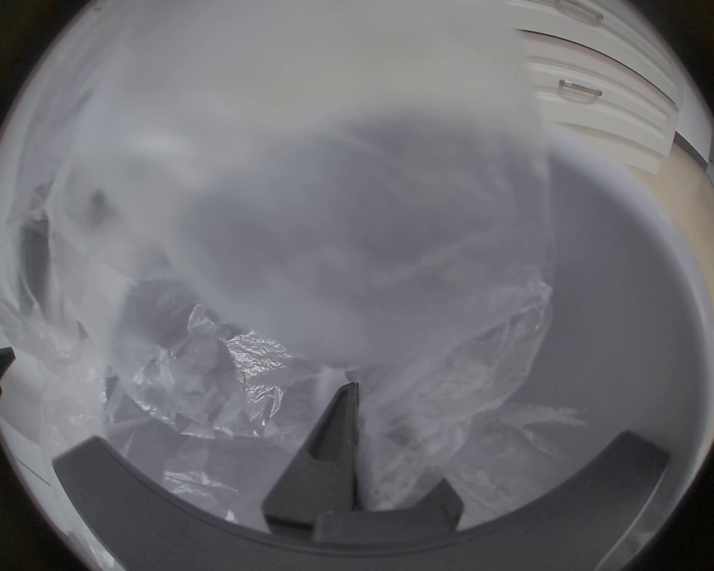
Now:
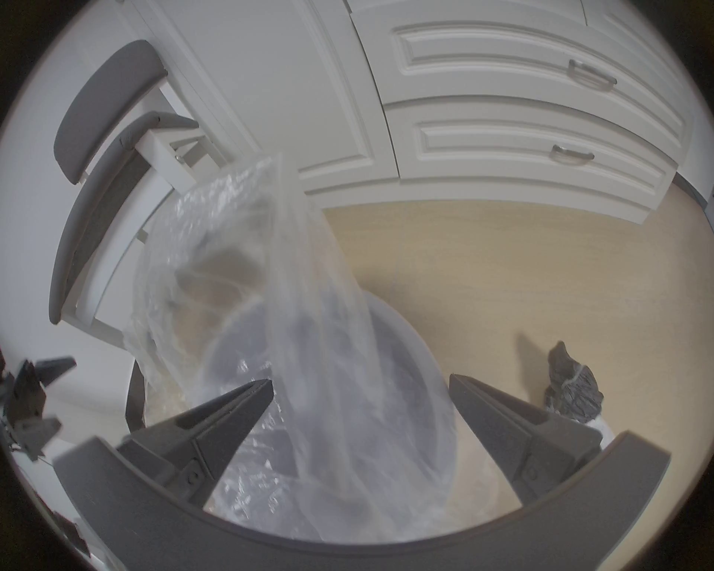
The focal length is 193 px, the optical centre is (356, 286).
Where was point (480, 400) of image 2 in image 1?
on the gripper
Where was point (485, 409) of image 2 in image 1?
on the gripper
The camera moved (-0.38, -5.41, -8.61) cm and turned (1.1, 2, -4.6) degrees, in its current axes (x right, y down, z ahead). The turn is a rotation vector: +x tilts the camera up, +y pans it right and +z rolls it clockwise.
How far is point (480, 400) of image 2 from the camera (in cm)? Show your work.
Same point in image 1: it moves with the camera, so can't triangulate
Depth ~ 6.5 cm
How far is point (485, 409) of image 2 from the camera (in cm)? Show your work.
Same point in image 1: it moves with the camera, so can't triangulate
Depth ~ 6.0 cm
